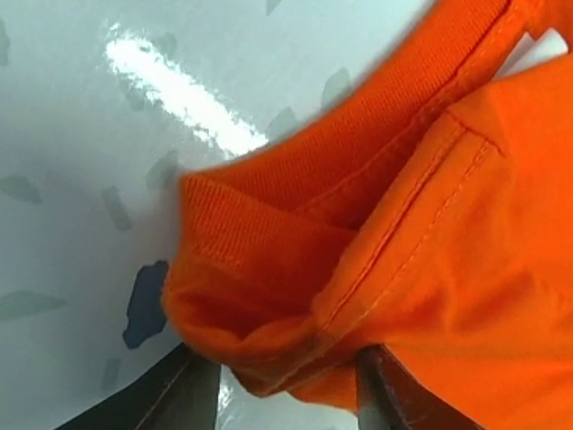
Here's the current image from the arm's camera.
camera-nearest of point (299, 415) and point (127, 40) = point (127, 40)
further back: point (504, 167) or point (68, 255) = point (504, 167)
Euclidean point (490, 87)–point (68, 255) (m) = 0.11
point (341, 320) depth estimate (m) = 0.14
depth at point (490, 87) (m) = 0.15
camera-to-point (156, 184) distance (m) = 0.14
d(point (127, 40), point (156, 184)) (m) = 0.03
